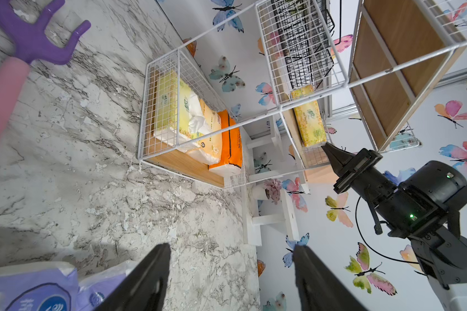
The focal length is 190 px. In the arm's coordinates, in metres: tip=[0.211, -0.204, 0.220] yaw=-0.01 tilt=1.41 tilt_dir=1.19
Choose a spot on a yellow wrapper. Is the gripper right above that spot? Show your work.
Yellow wrapper: at (307, 111)
Spot straight below the gripper: (48, 274)
Error right in the image ≈ 0.207 m
Error up in the image ≈ 0.288 m
Image right, in the arm's axes = (cos(yaw), sin(yaw)) = (cos(-0.01), sin(-0.01)) = (1.000, -0.010)
Image up, in the arm's axes = (-sin(yaw), cos(yaw)) = (0.010, 1.000)
Move = error right × image right + error up × image up = 0.207 × (1.000, -0.010) + 0.288 × (0.010, 1.000) = (0.210, 0.286) m
New position = tip + move = (0.211, -0.204) + (0.210, 0.286) = (0.421, 0.082) m
Distance to move = √(0.210² + 0.286²) = 0.355 m
Lined up (within 0.02 m)? 0.355 ≥ 0.02, so no
